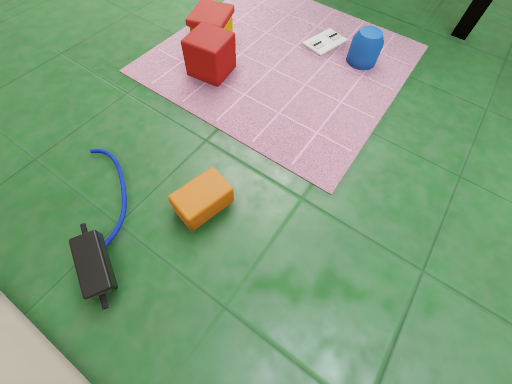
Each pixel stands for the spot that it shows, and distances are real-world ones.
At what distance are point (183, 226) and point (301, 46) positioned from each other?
84.0 centimetres

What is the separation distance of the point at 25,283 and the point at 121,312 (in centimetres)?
23.4

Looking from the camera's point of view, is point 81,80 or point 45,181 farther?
point 81,80

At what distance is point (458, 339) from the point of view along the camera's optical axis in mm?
619

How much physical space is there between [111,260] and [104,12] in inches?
42.37

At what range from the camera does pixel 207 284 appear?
65.5 centimetres

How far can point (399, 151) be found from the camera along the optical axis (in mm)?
874

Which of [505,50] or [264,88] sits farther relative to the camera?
[505,50]

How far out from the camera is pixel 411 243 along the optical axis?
725mm

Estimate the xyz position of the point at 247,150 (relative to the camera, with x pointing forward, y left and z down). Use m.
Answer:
(0.852, 0.025, -0.124)

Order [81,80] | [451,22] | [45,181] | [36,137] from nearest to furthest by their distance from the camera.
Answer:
[45,181] < [36,137] < [81,80] < [451,22]

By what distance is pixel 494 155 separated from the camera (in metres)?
0.881

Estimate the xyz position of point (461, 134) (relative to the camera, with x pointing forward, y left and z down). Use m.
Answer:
(0.919, -0.663, -0.186)

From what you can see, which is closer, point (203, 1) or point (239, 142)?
point (239, 142)

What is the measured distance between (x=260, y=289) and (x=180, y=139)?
49.7cm

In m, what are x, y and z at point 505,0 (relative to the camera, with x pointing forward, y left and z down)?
(1.363, -1.194, -0.916)

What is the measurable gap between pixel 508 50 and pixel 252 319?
144.7 centimetres

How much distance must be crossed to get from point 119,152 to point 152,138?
0.102 metres

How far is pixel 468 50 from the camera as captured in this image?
1150mm

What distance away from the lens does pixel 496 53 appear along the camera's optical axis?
3.763 feet

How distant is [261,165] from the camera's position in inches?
32.56

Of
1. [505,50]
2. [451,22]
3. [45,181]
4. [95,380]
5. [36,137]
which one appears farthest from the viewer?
[451,22]

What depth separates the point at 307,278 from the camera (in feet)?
2.201
